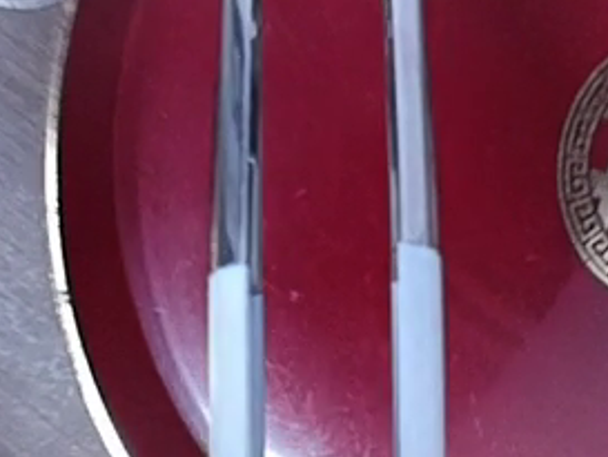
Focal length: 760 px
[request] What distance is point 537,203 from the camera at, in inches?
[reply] About 6.9 inches
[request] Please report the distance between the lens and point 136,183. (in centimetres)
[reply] About 17.0 centimetres
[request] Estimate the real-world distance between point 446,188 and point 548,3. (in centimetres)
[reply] About 5.1 centimetres
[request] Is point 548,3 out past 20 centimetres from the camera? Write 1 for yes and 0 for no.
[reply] 0
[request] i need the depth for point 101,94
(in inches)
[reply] About 6.3 inches
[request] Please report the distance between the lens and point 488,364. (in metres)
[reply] About 0.182 metres
